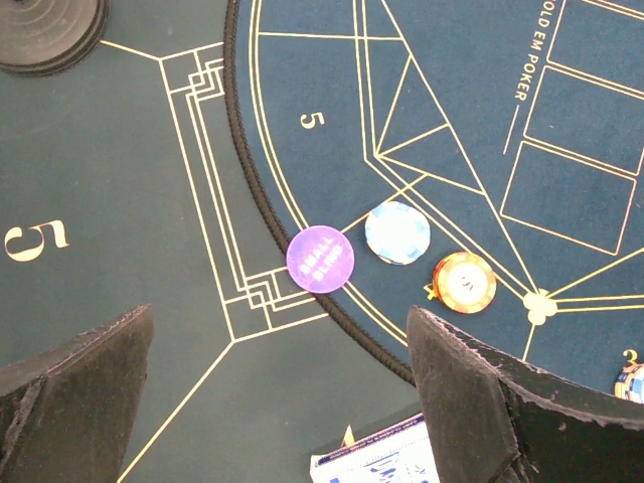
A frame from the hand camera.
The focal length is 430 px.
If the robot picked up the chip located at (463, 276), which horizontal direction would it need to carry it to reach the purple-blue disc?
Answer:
Left.
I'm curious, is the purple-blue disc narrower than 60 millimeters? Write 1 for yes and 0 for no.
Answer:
1
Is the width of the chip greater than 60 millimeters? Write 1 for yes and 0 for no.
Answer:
0
